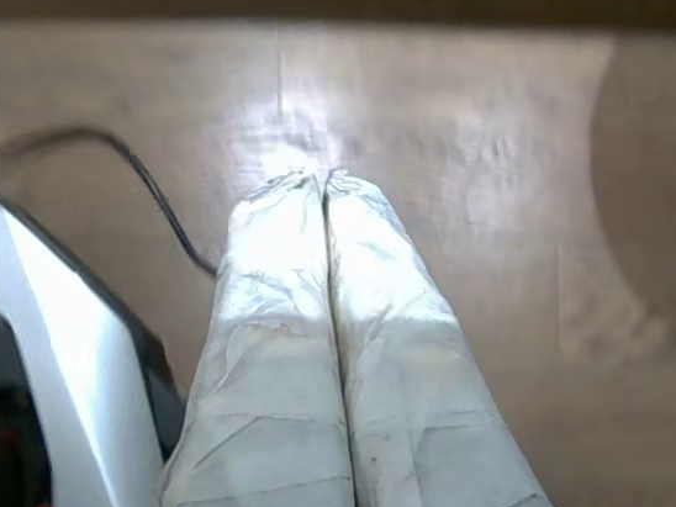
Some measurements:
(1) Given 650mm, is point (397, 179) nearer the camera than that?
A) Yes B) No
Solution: B
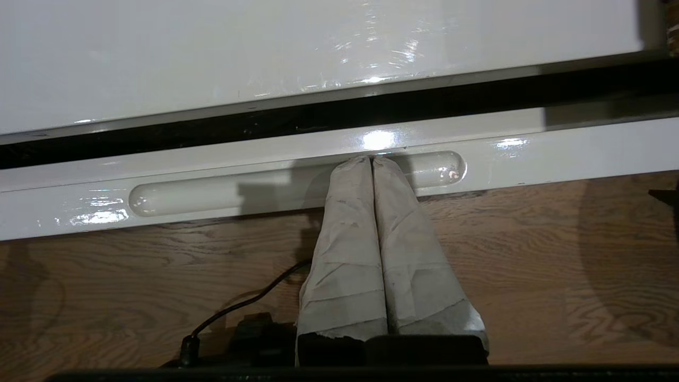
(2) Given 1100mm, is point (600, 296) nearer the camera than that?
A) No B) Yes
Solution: B
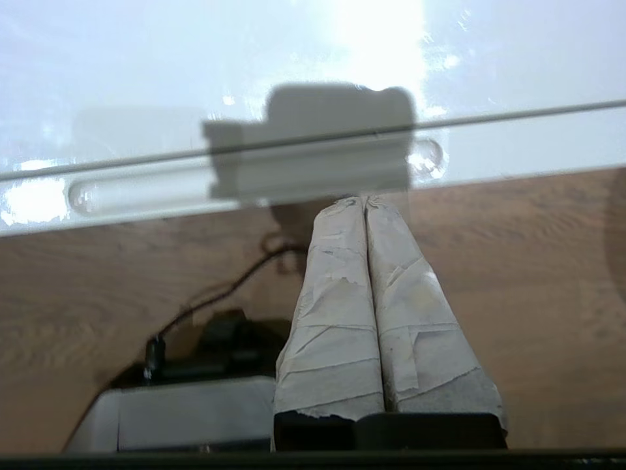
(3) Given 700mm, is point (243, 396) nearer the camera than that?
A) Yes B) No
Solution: A
